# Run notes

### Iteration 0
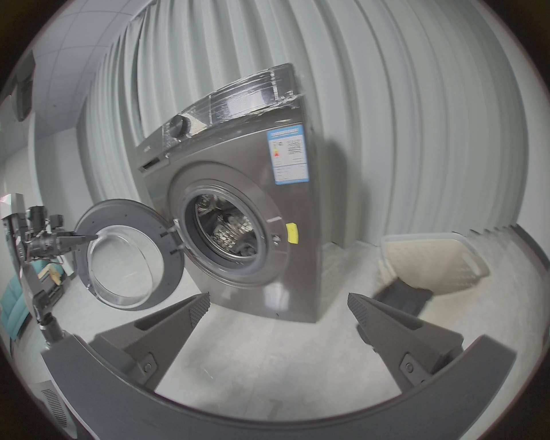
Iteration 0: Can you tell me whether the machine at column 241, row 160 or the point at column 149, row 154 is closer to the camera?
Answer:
The machine at column 241, row 160

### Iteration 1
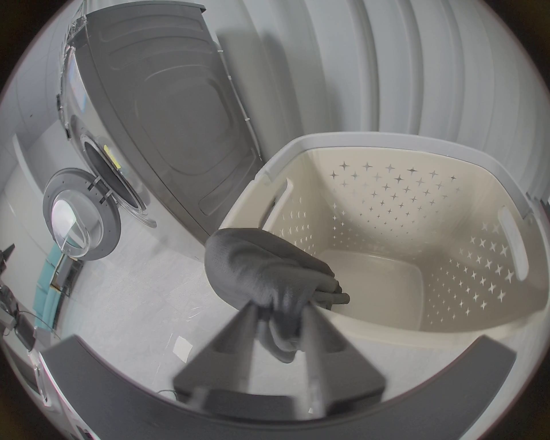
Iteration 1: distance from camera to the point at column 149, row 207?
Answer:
30.1 cm
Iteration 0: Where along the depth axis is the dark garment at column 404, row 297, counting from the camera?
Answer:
25.7 cm
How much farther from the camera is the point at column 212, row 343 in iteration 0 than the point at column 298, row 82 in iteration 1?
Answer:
10.3 cm
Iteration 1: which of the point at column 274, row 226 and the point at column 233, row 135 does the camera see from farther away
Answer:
The point at column 233, row 135
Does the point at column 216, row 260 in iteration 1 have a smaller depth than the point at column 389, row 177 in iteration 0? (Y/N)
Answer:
Y
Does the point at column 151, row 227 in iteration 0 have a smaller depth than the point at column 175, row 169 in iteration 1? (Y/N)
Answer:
N
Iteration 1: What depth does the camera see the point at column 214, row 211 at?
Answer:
36.4 cm
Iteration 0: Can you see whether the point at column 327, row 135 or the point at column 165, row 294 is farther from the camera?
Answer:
The point at column 327, row 135
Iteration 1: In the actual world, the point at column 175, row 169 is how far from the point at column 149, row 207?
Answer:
14.0 cm
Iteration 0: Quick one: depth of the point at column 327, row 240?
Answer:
100.7 cm
